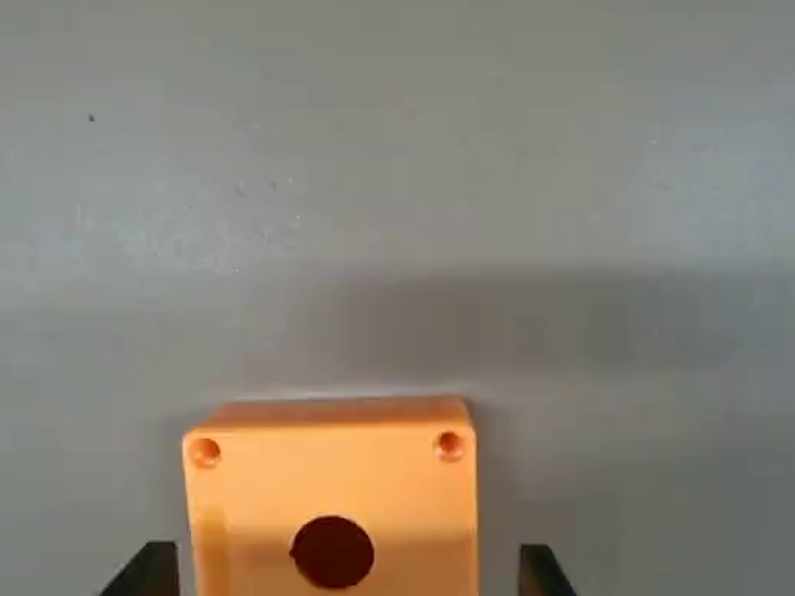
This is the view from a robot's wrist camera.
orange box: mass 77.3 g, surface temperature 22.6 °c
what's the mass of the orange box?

77.3 g

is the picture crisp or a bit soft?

a bit soft and blurry

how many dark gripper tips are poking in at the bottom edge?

two

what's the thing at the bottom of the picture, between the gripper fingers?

an orange box with a round hole

